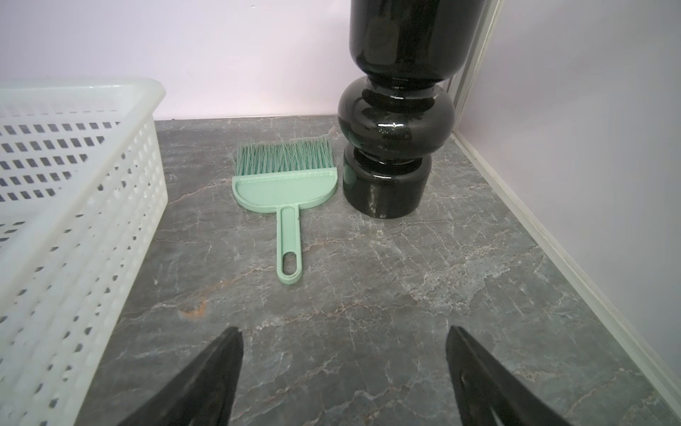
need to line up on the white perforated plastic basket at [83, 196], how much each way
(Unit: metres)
Left by 0.13 m; up by 0.04 m.
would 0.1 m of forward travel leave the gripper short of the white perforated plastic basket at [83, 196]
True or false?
False.
